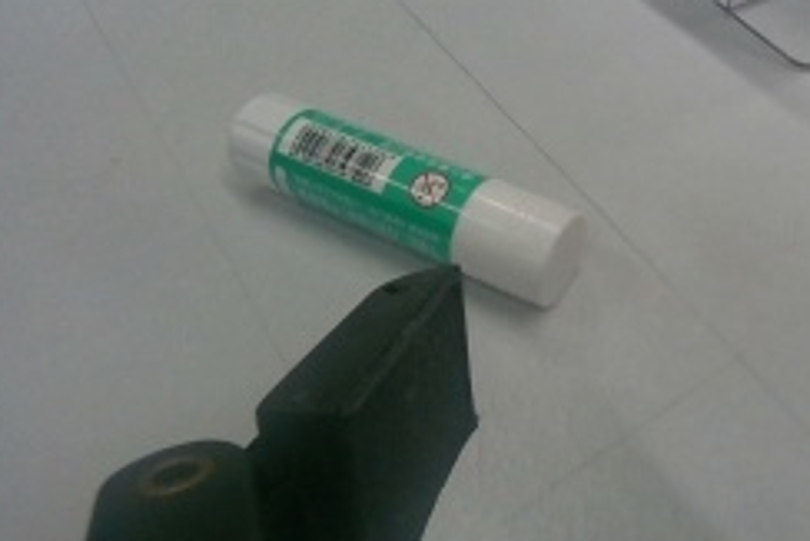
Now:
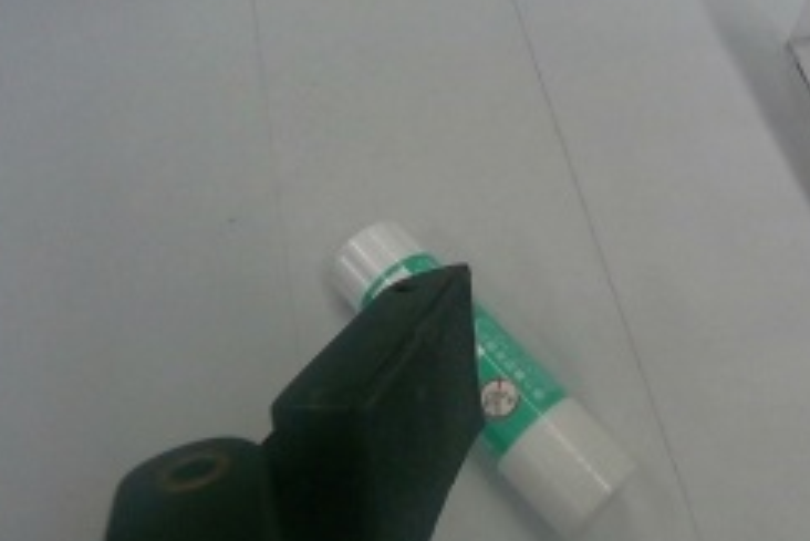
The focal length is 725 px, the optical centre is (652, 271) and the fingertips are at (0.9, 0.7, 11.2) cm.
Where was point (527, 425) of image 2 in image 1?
[463, 202]
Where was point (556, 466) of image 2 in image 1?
[502, 228]
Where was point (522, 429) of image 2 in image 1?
[460, 207]
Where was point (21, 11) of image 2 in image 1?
out of view
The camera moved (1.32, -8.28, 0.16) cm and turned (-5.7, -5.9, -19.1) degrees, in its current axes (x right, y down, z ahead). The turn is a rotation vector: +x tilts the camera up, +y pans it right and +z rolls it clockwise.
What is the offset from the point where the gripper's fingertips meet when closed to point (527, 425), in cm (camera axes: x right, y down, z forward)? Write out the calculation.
Same point in image 1: (463, 202)
Lens distortion: small
Corrected for the turn = (463, 202) rotated by (5.7, 5.9, 19.1) degrees = (582, 85)
Parallax in y = 85 - 425 = -340 px
Pixels from centre = 85 - 271 = -186 px
Depth = (focal length * move down - pixels from centre * move ahead) / parallax = (725 * (-8.28) - (-186) * 0.16) / (-340) = (-6003 - (-29.76)) / (-340) = -5973.24 / (-340) = 17.6 cm
Right of the camera = (x - centre x) * depth / focal length = (527 - 652) * 17.6 / 725 = -3.0 cm
Down from the camera = (y - centre y) * depth / focal length = (425 - 271) * 17.6 / 725 = 3.7 cm
Offset = (right, down, depth) - fingertips = (-3.0, 3.7, 17.6) - (0.9, 0.7, 11.2) = (-3.9, 3.0, 6.4) cm
Between the fingers? no
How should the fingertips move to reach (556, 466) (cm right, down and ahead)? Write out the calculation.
Same point in image 1: (502, 228)
Lens distortion: small
Corrected for the turn = (502, 228) rotated by (5.7, 5.9, 19.1) degrees = (610, 123)
Parallax in y = 123 - 466 = -343 px
Pixels from centre = 123 - 271 = -148 px
Depth = (focal length * move down - pixels from centre * move ahead) / parallax = (725 * (-8.28) - (-148) * 0.16) / (-343) = (-6003 - (-23.68)) / (-343) = -5979.32 / (-343) = 17.4 cm
Right of the camera = (x - centre x) * depth / focal length = (556 - 652) * 17.4 / 725 = -2.3 cm
Down from the camera = (y - centre y) * depth / focal length = (466 - 271) * 17.4 / 725 = 4.7 cm
Offset = (right, down, depth) - fingertips = (-2.3, 4.7, 17.4) - (0.9, 0.7, 11.2) = (-3.2, 4.0, 6.2) cm
Between the fingers? no
